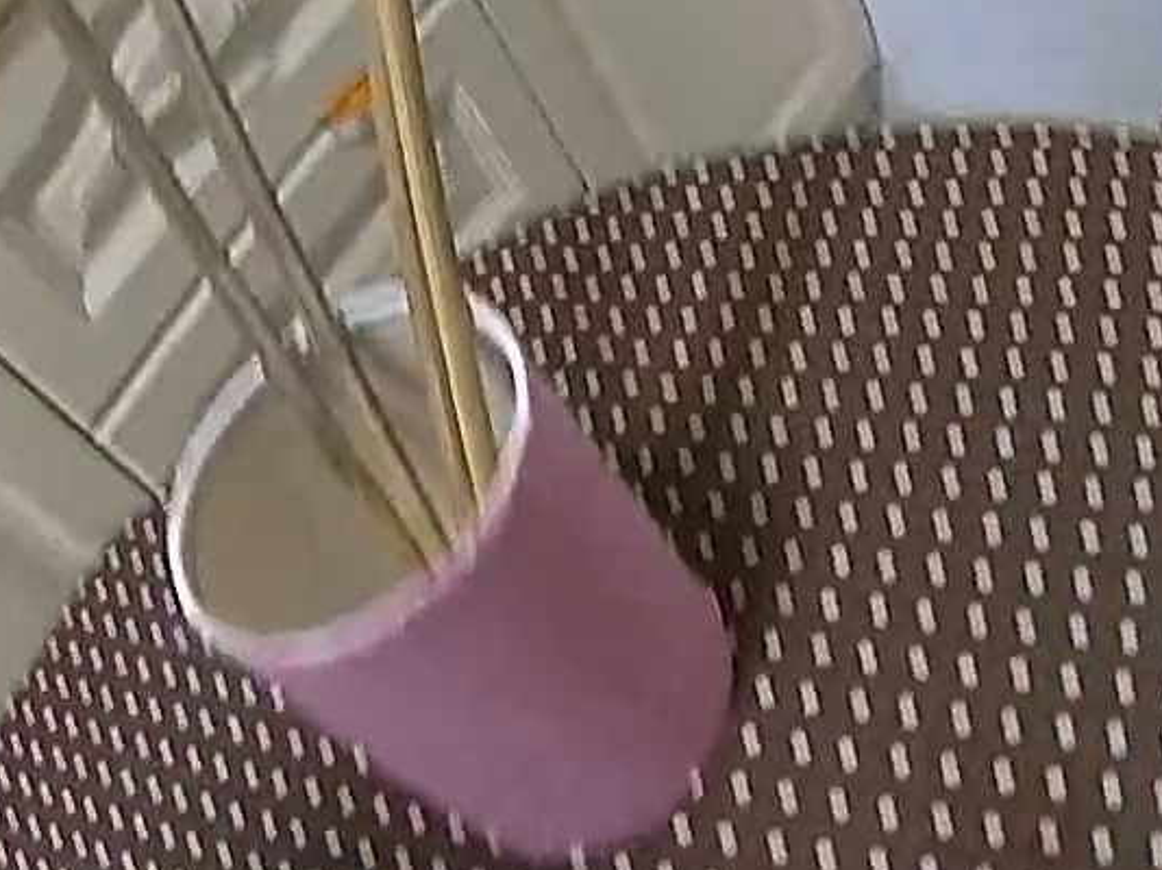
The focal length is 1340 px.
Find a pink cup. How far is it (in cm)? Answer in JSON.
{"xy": [549, 677], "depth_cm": 24.0}
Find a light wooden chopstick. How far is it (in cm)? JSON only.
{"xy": [416, 177], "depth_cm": 22.2}
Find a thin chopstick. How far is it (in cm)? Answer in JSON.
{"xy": [355, 392], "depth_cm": 24.9}
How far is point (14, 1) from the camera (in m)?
0.566
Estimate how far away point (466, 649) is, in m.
0.221
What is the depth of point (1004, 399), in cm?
32.5
